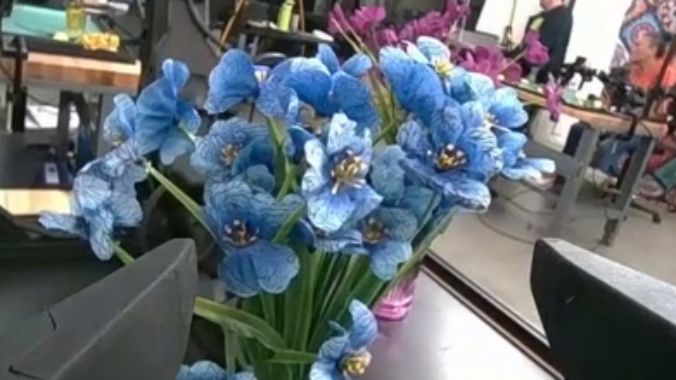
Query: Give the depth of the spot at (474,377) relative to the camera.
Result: 22.4 inches
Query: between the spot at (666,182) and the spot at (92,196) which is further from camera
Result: the spot at (666,182)
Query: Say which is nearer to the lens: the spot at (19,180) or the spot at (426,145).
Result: the spot at (426,145)
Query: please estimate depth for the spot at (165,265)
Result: 3.6 inches
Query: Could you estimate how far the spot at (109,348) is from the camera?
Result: 2.8 inches
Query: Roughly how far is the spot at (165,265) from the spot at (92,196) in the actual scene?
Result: 4.8 inches
